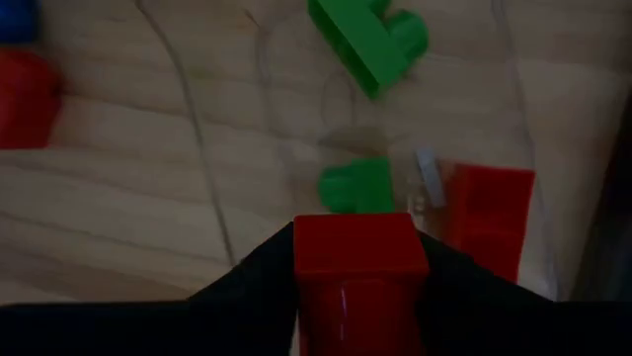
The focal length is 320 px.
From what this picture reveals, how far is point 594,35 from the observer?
0.592 ft

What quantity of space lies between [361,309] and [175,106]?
0.633ft

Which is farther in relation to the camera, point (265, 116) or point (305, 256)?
point (265, 116)

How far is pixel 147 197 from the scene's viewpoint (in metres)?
0.223

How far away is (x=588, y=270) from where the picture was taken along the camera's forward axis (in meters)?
0.188

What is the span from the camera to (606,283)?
0.180 meters

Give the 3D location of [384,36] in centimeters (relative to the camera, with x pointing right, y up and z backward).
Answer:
(3.3, 7.3, -16.2)

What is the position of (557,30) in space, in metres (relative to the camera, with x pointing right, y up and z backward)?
(0.137, 0.086, -0.183)

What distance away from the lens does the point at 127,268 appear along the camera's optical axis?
0.753ft

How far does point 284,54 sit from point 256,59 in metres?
0.019

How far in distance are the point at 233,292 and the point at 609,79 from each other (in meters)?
0.232

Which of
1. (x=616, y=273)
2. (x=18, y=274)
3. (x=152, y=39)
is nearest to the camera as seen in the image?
(x=616, y=273)

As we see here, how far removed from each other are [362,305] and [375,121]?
144mm

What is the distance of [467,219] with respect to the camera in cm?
16.2

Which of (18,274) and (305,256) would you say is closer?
(305,256)

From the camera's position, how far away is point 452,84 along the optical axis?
193 mm

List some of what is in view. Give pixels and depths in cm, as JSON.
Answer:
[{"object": "red block", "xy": [353, 259], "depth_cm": 7.5}]

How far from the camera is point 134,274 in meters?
0.229
